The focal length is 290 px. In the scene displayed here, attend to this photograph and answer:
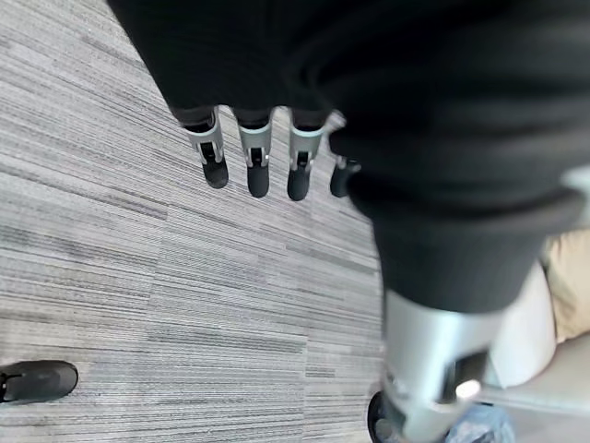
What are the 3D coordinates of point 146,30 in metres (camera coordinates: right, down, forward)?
(-0.037, -0.049, 0.068)

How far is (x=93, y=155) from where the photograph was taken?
1.866 feet

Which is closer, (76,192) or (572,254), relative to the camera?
(76,192)

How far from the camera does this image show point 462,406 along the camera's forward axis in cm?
8.2

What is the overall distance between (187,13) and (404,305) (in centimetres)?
8.2

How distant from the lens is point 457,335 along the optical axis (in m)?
0.065

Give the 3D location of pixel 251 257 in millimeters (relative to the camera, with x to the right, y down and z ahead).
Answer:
(-126, 49, 726)

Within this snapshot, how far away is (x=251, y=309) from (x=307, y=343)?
7.47 inches

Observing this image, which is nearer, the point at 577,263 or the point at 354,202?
the point at 354,202

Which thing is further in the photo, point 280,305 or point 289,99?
point 280,305

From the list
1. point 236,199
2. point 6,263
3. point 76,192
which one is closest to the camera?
point 6,263

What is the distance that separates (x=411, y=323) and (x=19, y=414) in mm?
642

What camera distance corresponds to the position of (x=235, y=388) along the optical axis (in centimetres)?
63.6

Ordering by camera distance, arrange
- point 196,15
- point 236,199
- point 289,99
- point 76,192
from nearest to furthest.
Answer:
1. point 196,15
2. point 289,99
3. point 76,192
4. point 236,199

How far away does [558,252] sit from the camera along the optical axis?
94.1 centimetres

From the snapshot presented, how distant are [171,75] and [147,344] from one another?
594 mm

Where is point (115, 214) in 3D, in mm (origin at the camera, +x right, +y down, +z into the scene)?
(-366, -47, 571)

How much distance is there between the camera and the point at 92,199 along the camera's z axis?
552 mm

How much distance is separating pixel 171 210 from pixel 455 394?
656 millimetres

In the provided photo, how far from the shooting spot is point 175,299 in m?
0.602

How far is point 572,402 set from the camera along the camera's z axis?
0.719 m

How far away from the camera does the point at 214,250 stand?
67.2cm

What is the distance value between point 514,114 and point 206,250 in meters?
0.666
